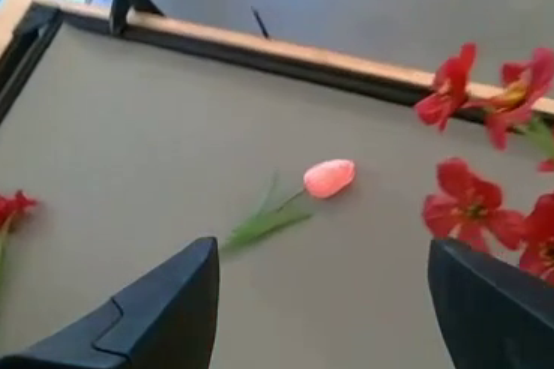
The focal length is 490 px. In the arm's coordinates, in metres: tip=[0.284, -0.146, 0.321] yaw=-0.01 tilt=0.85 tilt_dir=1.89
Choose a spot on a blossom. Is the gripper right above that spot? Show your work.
Blossom: at (464, 209)
Going straight down, the gripper lands at: (442, 357)
Error right in the image ≈ 0.030 m
Error up in the image ≈ 0.030 m
Image right, in the arm's axes = (cos(yaw), sin(yaw)) = (cos(-0.01), sin(-0.01)) = (1.000, -0.010)
Image up, in the arm's axes = (-sin(yaw), cos(yaw)) = (0.010, 1.000)
Move = error right * image right + error up * image up = 0.030 * (1.000, -0.010) + 0.030 * (0.010, 1.000) = (0.030, 0.030) m
Goal = tip + move = (0.284, -0.146) + (0.030, 0.030) = (0.314, -0.116) m
Distance to move = sqrt(0.030^2 + 0.030^2) = 0.042 m
Lined up (within 0.02 m)? 0.042 >= 0.02, so no
